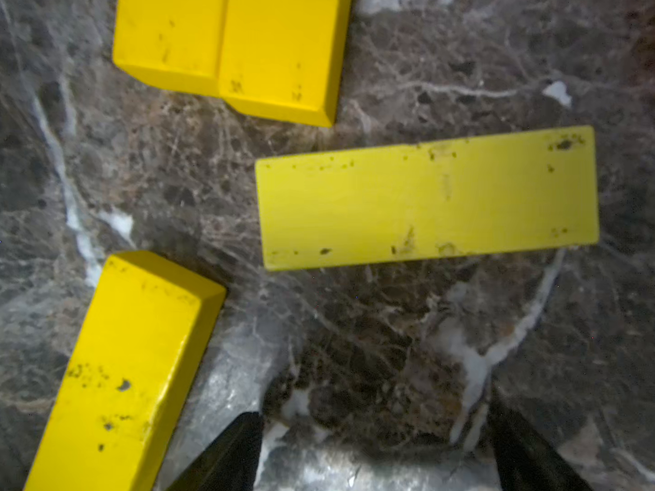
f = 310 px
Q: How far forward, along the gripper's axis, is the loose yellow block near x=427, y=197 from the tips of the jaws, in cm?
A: Around 1.6 cm to go.
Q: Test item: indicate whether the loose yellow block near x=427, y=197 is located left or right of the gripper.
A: Should be right.
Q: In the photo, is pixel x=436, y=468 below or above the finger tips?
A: In the photo, pixel x=436, y=468 is below the finger tips.
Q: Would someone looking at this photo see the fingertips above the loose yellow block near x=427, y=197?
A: No.
